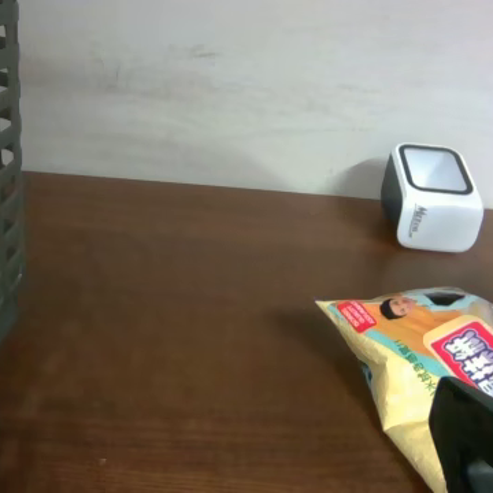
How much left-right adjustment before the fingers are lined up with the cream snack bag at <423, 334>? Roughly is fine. Right 15 centimeters
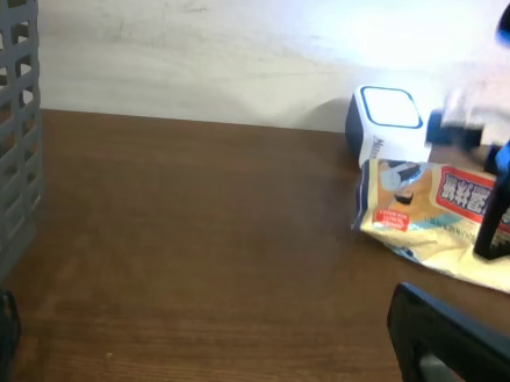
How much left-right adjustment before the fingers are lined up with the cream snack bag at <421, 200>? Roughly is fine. Right 21 centimeters
